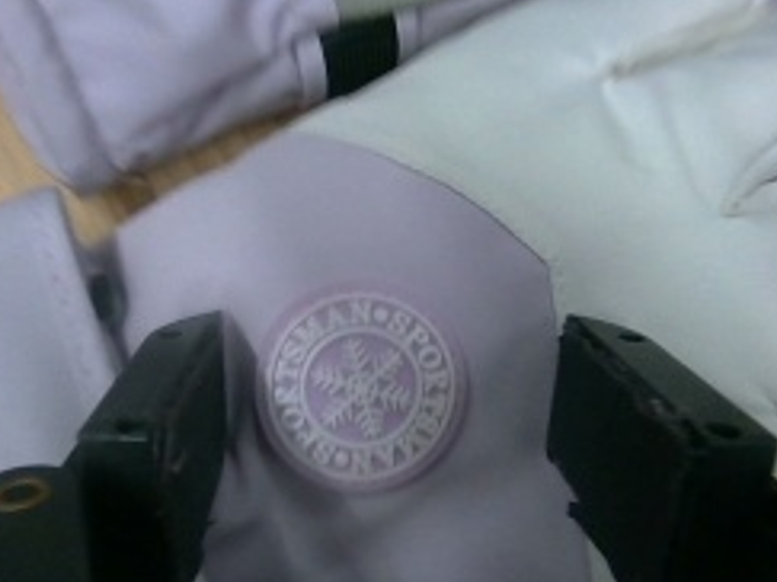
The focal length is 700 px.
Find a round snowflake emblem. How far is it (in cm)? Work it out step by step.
Pixel: (366, 391)
Edge pixels: (266, 390), (458, 390)
Size in pixels = 458 − 266 = 192 px
Real size ≈ 2.6 cm
Distance = focal length × real size ÷ size in pixels = 700 × 2.6 ÷ 192 = 9.5 cm
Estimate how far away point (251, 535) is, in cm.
9.1
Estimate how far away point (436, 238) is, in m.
0.097
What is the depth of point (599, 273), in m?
0.105
